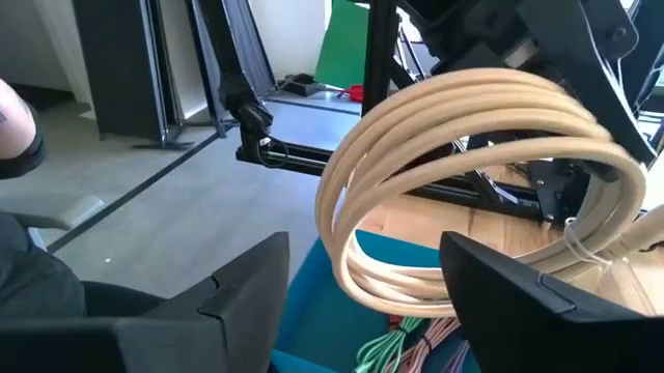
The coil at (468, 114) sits 5.8 centimetres from the gripper's fingertips.
